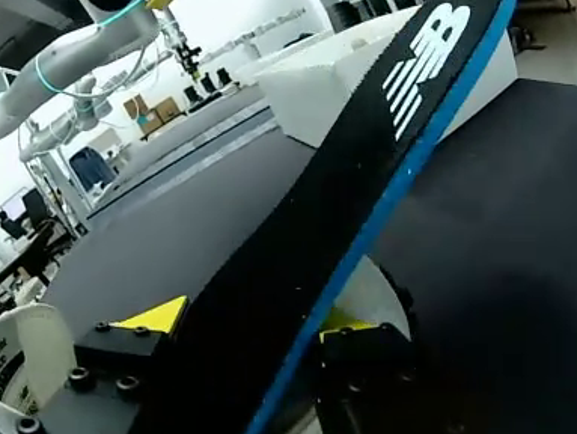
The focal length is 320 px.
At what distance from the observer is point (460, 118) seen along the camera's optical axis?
34.1cm

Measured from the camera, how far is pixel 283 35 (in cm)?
379.7

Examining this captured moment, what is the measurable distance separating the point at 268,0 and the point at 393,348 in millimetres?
4959

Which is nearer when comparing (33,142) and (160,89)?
(33,142)

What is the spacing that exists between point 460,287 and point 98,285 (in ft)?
1.739

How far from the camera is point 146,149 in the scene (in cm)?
193.6

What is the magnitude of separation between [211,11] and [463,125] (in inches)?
180.28

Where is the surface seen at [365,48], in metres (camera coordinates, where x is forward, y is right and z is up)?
(0.266, 0.078, 0.157)

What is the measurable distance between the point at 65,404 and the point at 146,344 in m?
0.031

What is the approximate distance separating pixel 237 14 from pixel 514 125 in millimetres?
4609

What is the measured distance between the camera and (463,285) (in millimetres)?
191

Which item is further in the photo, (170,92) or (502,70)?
(170,92)

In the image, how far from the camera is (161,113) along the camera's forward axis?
12.818 feet

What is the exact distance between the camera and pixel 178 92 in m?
3.856

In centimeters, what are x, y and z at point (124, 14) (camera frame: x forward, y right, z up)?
(38.9, -26.2, 33.1)

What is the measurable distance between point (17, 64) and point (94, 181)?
2.753 m

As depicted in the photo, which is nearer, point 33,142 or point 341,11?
point 33,142

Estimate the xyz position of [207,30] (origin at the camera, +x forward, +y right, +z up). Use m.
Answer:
(3.804, -1.094, 2.620)

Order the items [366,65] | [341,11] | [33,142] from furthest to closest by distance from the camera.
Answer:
1. [341,11]
2. [33,142]
3. [366,65]

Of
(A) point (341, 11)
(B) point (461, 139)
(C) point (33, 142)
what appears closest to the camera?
(B) point (461, 139)

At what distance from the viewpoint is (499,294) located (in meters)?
0.169

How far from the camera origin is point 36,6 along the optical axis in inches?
86.48

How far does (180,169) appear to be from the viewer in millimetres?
965
